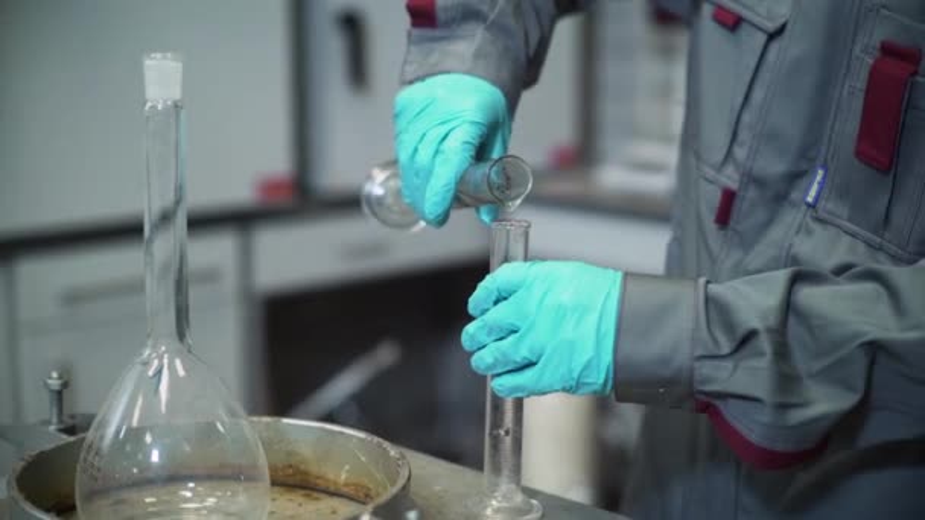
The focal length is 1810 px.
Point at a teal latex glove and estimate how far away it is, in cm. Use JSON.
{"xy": [545, 327], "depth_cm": 127.7}
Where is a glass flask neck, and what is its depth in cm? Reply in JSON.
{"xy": [166, 225], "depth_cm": 119.0}
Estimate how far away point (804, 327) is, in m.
1.242
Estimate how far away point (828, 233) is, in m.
1.391
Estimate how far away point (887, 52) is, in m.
1.343
